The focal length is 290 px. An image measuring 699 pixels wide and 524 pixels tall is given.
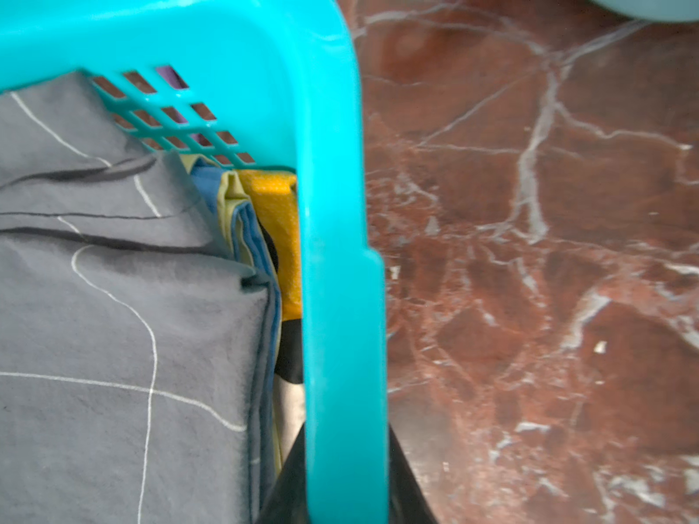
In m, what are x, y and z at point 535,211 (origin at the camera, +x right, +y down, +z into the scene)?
(0.091, -0.023, 0.146)

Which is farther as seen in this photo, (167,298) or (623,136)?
(623,136)

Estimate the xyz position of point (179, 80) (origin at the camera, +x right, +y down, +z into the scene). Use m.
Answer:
(-0.055, -0.054, 0.094)

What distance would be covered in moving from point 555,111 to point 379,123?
0.278 ft

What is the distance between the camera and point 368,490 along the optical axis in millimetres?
60

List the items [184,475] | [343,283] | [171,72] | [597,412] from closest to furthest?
[343,283] → [171,72] → [184,475] → [597,412]

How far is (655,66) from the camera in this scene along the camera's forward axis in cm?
13.5

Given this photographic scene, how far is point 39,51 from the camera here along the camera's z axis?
8.0 centimetres

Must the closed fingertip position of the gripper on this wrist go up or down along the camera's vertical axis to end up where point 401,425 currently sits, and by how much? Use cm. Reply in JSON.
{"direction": "down", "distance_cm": 3.3}

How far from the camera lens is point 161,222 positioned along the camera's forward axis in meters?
0.101

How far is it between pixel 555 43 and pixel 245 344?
189 millimetres

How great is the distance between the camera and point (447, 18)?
0.495 feet

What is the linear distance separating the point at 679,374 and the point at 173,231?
22.5 cm

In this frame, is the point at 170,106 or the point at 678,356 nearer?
the point at 170,106

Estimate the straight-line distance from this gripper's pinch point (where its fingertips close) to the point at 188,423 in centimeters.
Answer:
7.0

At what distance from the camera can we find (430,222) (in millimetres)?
155

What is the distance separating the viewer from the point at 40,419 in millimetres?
133

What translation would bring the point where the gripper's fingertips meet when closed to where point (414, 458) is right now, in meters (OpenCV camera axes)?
(0.036, 0.049, 0.066)

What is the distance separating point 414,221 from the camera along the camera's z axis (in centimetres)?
15.6

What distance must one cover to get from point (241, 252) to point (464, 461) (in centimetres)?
15.1

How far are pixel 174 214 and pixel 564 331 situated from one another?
17.8 cm

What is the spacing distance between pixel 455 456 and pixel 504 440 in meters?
0.026

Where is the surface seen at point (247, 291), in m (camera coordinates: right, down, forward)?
(-0.037, 0.010, 0.107)

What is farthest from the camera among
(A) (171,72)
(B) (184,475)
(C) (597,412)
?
(C) (597,412)

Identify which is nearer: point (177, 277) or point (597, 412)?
point (177, 277)

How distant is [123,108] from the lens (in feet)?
0.322

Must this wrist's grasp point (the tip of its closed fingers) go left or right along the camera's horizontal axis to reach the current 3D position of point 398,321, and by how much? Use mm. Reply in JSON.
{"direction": "right", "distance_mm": 27}
